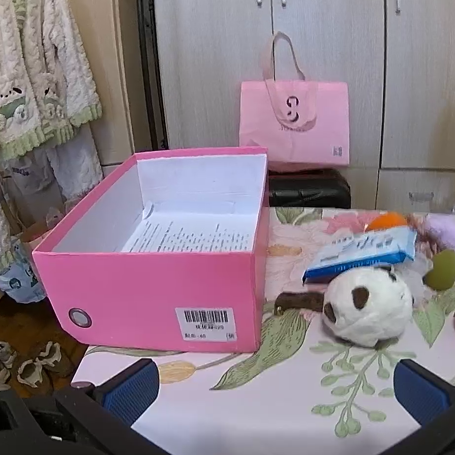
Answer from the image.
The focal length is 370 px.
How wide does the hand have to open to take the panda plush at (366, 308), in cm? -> 8.2 cm
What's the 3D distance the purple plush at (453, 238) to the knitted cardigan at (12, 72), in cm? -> 107.5 cm
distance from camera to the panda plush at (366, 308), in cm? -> 29.8 cm
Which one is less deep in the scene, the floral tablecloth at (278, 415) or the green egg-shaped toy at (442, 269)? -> the floral tablecloth
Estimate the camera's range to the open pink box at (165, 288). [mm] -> 288 mm
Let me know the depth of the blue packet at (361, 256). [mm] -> 380 mm
